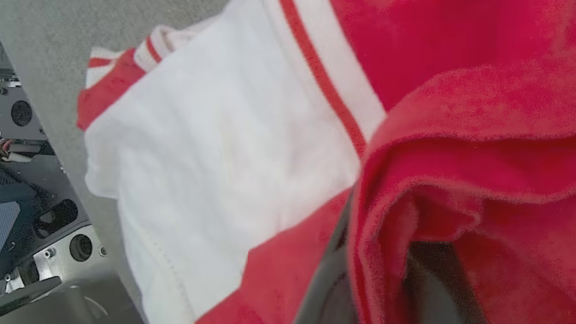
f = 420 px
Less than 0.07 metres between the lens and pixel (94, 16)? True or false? False.
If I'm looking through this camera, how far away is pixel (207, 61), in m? Estimated at 0.125 metres.
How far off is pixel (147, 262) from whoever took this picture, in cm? Estimated at 15.9 centimetres.
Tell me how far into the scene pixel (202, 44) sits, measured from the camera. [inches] It's about 4.9 inches away.
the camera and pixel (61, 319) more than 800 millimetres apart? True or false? False.
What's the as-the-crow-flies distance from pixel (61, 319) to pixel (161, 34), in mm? Best guess: 323 millimetres.
